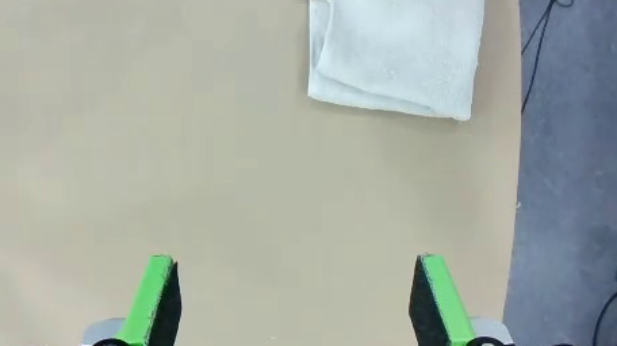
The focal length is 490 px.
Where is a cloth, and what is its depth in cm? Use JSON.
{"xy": [394, 38], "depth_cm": 49.5}
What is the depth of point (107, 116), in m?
0.556
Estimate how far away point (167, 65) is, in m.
0.549
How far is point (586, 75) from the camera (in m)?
1.348
